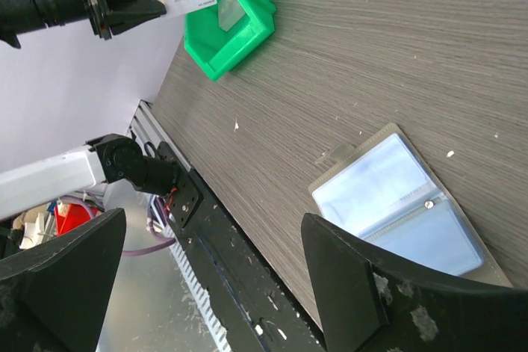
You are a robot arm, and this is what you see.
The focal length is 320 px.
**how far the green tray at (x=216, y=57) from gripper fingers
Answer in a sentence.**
I'd put it at 379 mm.

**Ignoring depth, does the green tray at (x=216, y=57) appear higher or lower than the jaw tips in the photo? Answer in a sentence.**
In the photo, the green tray at (x=216, y=57) appears higher than the jaw tips.

